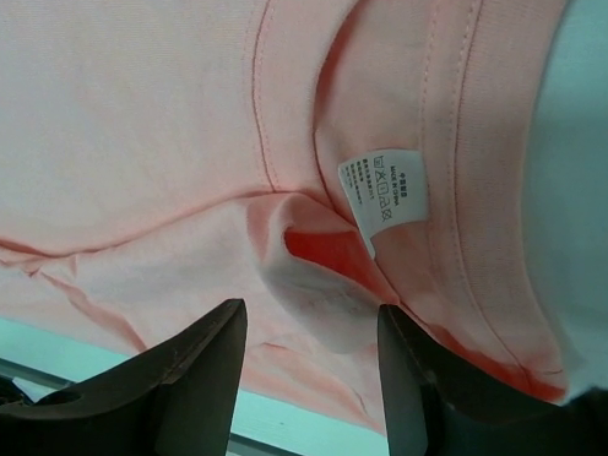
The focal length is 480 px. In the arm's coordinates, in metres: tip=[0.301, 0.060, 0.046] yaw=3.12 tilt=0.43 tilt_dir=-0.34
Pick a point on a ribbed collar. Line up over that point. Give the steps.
Ribbed collar: pixel (477, 146)
Going straight down, the gripper lands at: (320, 298)
Gap right in the image ≈ 0.034 m
Gap up in the image ≈ 0.051 m
Image right, in the arm's axes = (cos(yaw), sin(yaw)) = (cos(3.12), sin(3.12)) = (-1.000, 0.022)
Image up, in the arm's axes = (-sin(yaw), cos(yaw)) = (-0.022, -1.000)
Move = gap right · image right + gap up · image up = 0.034 · (-1.000, 0.022) + 0.051 · (-0.022, -1.000) = (-0.035, -0.050) m
Target = tip + move = (0.301, 0.060) + (-0.035, -0.050) = (0.266, 0.010) m
Distance to move = √((-0.035)² + (-0.050)²) = 0.061 m
Already lined up (within 0.02 m)? 0.061 ≥ 0.02, so no
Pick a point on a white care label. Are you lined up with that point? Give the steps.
White care label: pixel (385, 188)
Going straight down, the gripper lands at: (320, 298)
Gap right in the image ≈ 0.011 m
Gap up in the image ≈ 0.032 m
Image right, in the arm's axes = (cos(yaw), sin(yaw)) = (cos(3.12), sin(3.12)) = (-1.000, 0.022)
Image up, in the arm's axes = (-sin(yaw), cos(yaw)) = (-0.022, -1.000)
Move = gap right · image right + gap up · image up = 0.011 · (-1.000, 0.022) + 0.032 · (-0.022, -1.000) = (-0.012, -0.032) m
Target = tip + move = (0.301, 0.060) + (-0.012, -0.032) = (0.289, 0.028) m
Distance to move = √((-0.012)² + (-0.032)²) = 0.034 m
Lined up (within 0.02 m)? 0.034 ≥ 0.02, so no
